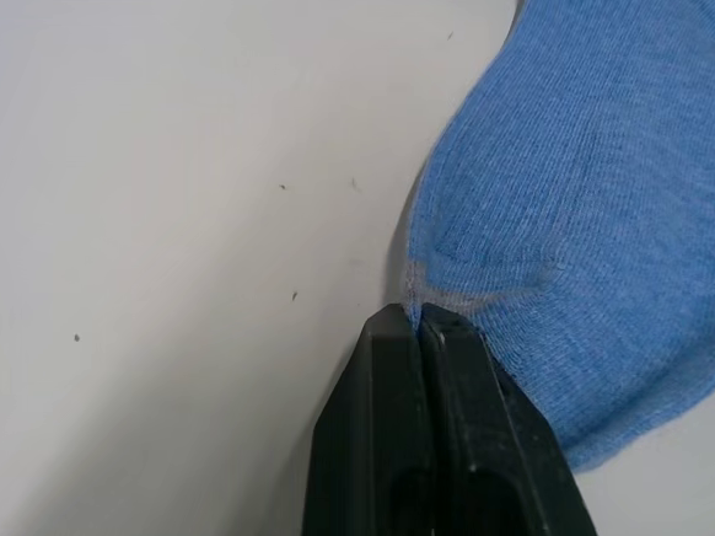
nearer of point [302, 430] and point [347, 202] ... point [302, 430]
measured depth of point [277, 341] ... 0.097 meters
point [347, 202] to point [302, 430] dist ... 0.050 meters
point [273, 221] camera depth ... 0.109 meters
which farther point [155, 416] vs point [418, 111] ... point [418, 111]
